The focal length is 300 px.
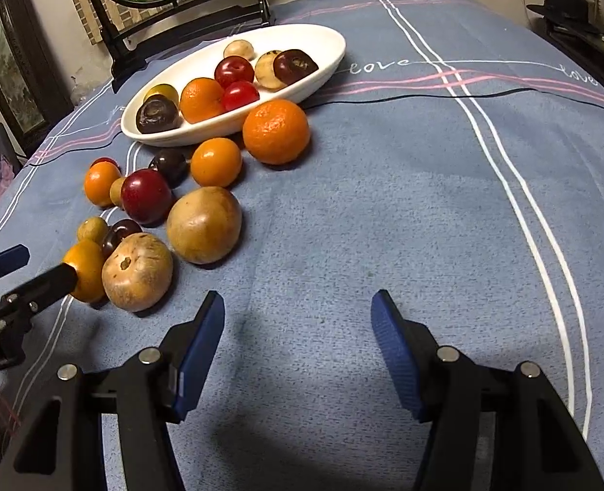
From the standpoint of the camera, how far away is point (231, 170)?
7.44 inches

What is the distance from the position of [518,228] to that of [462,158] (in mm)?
60

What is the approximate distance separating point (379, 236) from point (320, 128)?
106mm

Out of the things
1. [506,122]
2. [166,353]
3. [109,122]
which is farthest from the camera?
[109,122]

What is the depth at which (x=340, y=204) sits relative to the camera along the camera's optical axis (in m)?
0.166

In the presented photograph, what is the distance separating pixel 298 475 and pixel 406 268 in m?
0.104

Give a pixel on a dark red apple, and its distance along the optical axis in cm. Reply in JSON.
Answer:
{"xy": [146, 196], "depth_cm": 18.1}

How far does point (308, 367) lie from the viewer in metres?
0.120

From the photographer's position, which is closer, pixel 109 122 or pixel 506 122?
pixel 506 122

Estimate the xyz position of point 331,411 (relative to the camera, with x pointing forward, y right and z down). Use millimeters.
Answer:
(106, 12, 67)

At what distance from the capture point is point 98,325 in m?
0.155

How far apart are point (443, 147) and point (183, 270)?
0.181 metres

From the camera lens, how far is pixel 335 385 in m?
0.112

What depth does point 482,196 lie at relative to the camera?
14.7 centimetres

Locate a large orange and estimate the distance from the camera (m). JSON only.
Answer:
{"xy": [86, 269], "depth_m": 0.154}

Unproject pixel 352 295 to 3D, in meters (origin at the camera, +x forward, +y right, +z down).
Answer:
(0.134, 0.023, 0.023)

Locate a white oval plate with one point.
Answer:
(328, 59)

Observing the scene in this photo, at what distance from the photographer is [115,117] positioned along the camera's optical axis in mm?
328

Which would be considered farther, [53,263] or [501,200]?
[53,263]

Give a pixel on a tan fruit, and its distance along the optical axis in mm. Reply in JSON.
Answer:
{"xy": [137, 271], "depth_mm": 138}

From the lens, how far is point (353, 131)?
0.659 ft
